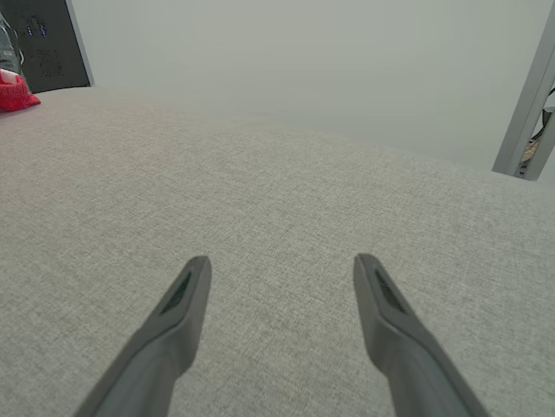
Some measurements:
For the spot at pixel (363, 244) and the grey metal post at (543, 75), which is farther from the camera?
grey metal post at (543, 75)
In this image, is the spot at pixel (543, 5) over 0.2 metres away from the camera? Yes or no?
Yes.
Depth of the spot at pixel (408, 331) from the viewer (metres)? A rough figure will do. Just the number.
0.08
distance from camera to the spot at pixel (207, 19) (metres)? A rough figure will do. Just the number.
0.71
